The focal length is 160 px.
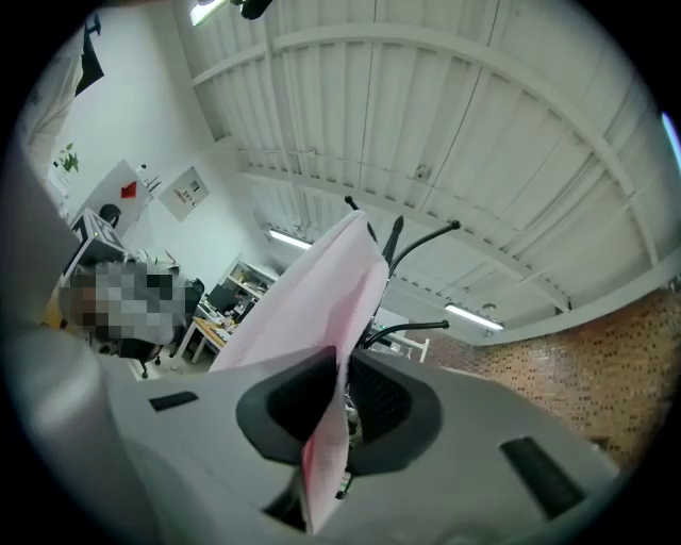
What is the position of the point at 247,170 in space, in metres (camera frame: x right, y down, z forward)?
(-1.451, -1.552, 2.033)

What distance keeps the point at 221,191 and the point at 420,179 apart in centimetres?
264.0

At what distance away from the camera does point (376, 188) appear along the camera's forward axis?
1619mm

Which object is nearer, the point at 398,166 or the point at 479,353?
the point at 398,166

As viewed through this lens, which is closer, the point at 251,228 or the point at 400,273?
the point at 400,273

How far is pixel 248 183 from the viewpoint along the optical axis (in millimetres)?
2374

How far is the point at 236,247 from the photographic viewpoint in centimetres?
288.1

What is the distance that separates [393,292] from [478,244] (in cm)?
202.0

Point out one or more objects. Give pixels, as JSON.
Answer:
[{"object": "cloth", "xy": [309, 297]}]

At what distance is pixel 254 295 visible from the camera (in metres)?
2.677

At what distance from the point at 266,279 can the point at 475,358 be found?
16.723ft

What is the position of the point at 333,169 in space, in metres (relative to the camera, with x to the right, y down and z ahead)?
(-0.087, -1.149, 1.638)

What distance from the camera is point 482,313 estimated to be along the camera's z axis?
2.491 meters

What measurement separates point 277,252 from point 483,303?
4.531m

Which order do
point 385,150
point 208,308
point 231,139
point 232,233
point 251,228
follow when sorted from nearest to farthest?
point 385,150 < point 231,139 < point 208,308 < point 232,233 < point 251,228

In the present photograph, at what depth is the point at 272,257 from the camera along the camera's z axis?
402.8 cm

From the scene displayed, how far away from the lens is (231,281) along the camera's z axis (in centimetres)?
290.3

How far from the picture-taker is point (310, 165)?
67.27 inches
